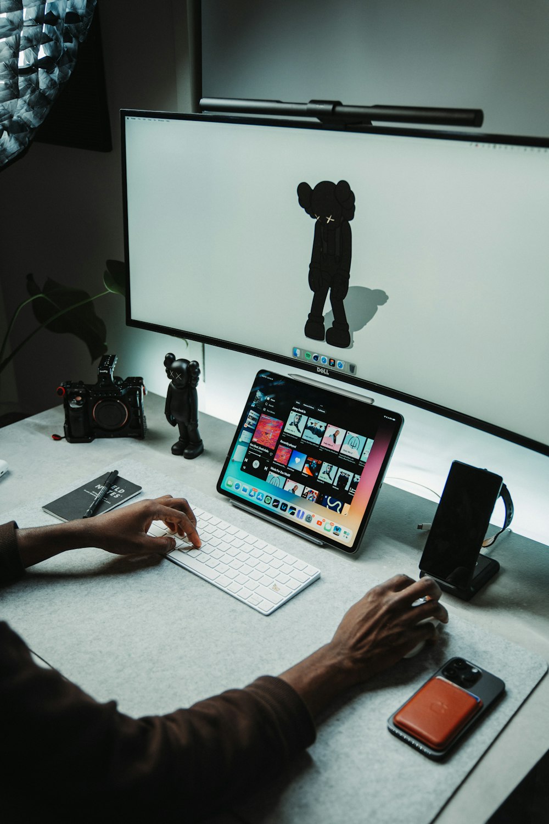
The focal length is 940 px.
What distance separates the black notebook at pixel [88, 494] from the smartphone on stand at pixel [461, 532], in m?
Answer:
0.577m
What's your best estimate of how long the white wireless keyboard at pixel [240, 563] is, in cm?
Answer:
23.3cm
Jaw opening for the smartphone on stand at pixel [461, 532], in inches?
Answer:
3.0in
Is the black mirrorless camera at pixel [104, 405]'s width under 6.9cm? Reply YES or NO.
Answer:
NO
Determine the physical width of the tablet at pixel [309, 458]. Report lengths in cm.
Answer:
23.7cm
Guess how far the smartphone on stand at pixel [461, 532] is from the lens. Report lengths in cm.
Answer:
130.4cm
